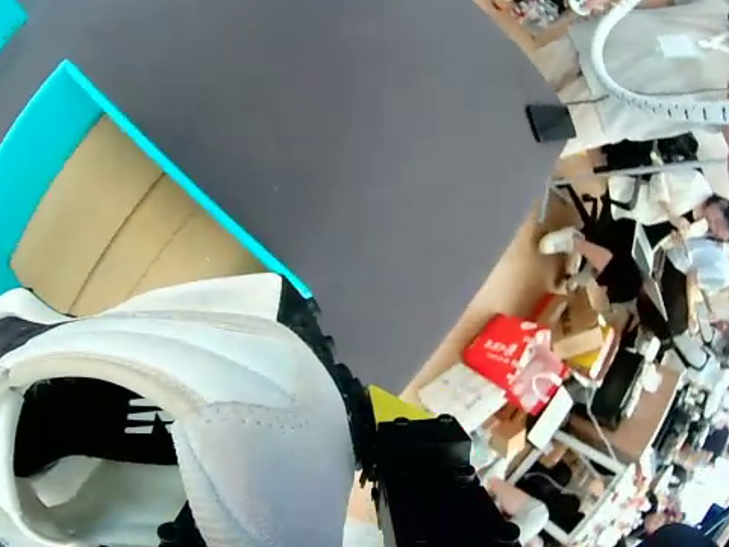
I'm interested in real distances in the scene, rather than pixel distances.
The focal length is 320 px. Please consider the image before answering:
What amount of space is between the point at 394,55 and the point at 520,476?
225.3 centimetres

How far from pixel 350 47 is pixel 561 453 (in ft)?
7.556

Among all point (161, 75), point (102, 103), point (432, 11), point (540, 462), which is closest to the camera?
point (102, 103)

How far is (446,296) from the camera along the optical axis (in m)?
0.472

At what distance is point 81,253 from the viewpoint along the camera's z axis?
29.5 centimetres

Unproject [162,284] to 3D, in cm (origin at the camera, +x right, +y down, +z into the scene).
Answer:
(-24.6, 1.5, 33.8)

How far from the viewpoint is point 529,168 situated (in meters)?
0.513

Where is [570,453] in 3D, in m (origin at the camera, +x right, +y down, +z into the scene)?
(1.388, 1.190, 1.548)

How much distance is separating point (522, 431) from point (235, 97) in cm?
160.2

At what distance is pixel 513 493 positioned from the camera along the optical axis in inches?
48.90

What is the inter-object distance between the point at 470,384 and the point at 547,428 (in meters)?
0.591

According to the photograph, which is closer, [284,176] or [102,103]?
[102,103]

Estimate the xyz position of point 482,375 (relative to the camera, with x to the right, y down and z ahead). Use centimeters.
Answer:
(50.2, 42.7, 124.2)

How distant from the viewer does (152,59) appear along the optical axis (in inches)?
11.87

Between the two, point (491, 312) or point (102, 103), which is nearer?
point (102, 103)

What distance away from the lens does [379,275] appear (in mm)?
435

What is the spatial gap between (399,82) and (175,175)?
0.357m

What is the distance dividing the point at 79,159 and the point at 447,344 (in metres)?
1.396

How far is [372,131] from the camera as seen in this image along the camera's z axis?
414mm

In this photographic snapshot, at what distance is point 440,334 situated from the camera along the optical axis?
0.475 meters

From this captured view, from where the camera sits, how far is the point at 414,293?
0.454 m

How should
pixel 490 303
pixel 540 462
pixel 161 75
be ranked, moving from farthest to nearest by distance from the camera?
1. pixel 540 462
2. pixel 490 303
3. pixel 161 75

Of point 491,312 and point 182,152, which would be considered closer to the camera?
point 182,152
